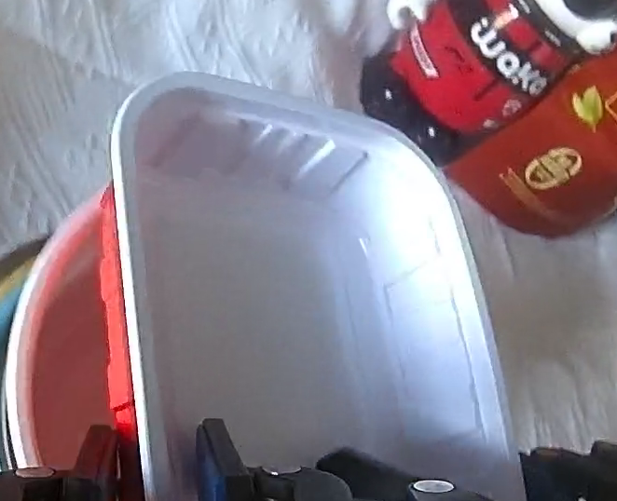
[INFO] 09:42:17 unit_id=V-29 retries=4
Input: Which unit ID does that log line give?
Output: V-29
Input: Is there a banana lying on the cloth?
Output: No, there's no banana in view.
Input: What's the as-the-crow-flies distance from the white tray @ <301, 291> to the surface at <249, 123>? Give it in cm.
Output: 5.0 cm
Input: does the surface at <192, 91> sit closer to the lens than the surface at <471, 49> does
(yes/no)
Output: yes
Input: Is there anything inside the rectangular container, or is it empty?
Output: It looks empty
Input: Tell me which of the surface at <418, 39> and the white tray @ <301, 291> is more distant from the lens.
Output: the surface at <418, 39>
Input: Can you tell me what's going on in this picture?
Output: A white rectangular tray sits tilted by a pinkish round container on a white textured cloth, with a red and brown package nearby and black gripper parts along the bottom edge.
